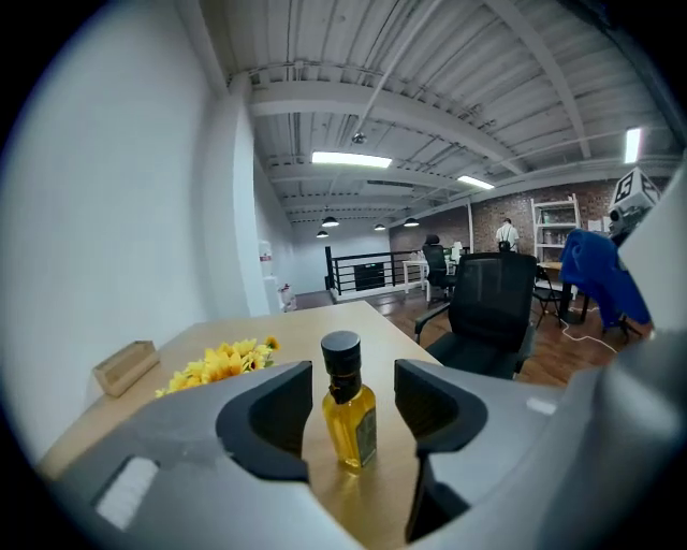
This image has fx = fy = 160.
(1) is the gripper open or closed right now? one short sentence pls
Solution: The gripper is open.
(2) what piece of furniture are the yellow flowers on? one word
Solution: Table
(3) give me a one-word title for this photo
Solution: Workspace
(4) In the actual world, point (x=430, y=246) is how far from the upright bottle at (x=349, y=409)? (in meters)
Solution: 2.90 meters
